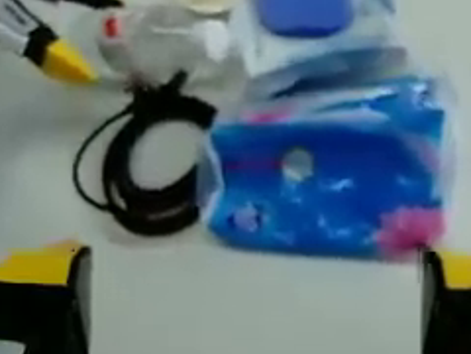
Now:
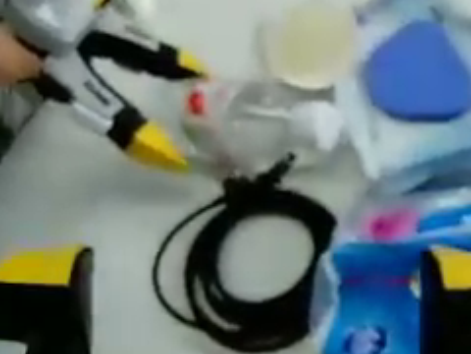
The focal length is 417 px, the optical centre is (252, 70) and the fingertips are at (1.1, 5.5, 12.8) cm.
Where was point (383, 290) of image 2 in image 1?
[258, 173]
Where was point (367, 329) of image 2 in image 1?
[247, 207]
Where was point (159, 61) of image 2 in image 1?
out of view
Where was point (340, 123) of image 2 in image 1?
[229, 38]
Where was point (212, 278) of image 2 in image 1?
[124, 175]
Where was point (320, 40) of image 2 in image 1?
out of view
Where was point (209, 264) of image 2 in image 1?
[121, 164]
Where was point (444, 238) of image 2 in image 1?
[305, 127]
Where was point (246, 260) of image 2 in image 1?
[150, 157]
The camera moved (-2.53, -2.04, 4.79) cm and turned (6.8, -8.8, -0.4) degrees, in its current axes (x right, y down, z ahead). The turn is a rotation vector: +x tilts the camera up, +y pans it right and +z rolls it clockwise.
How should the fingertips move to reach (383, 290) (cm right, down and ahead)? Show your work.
Match in image 1: (258, 173)
Lens distortion: too large to triangulate
Estimated depth ~ 17.3 cm
Right of the camera ~ 6.3 cm
Down from the camera ~ 10.5 cm
From the fingertips = (right, down, depth) - fingertips = (6.3, 10.5, 17.3) - (1.1, 5.5, 12.8) = (5.2, 5.0, 4.5) cm
Between the fingers? no
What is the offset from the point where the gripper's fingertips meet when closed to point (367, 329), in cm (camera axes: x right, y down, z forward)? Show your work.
Match in image 1: (247, 207)
Lens distortion: too large to triangulate
Estimated depth ~ 16.4 cm
Right of the camera ~ 5.5 cm
Down from the camera ~ 12.2 cm
From the fingertips = (right, down, depth) - fingertips = (5.5, 12.2, 16.4) - (1.1, 5.5, 12.8) = (4.4, 6.7, 3.6) cm
Between the fingers? no
